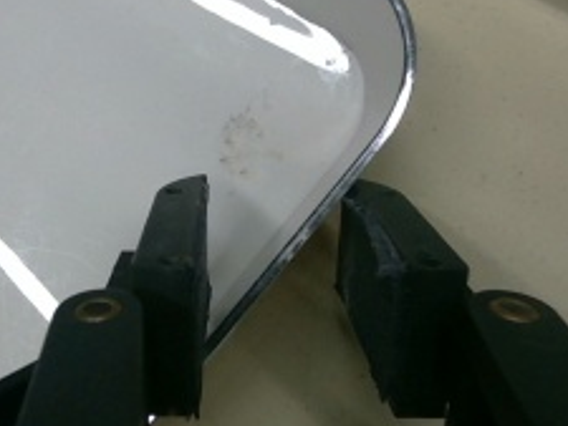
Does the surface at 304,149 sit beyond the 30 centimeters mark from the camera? No.
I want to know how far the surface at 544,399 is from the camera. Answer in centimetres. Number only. 5.7
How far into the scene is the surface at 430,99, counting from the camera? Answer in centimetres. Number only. 12.3
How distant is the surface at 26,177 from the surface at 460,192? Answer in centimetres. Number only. 9.8
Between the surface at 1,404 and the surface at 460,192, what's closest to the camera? surface at 1,404
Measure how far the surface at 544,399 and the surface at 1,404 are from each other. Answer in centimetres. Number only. 5.9
